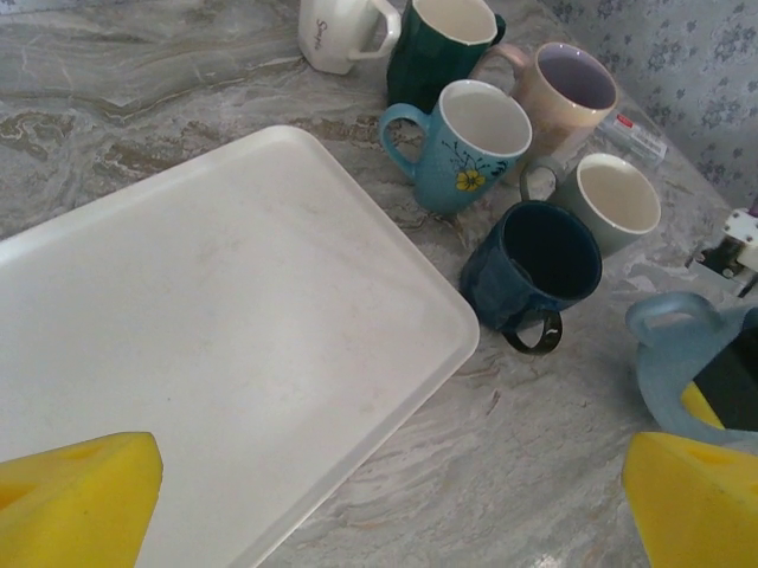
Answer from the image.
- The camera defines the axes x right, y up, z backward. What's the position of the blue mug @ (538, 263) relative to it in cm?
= (13.7, 1.9, -41.6)
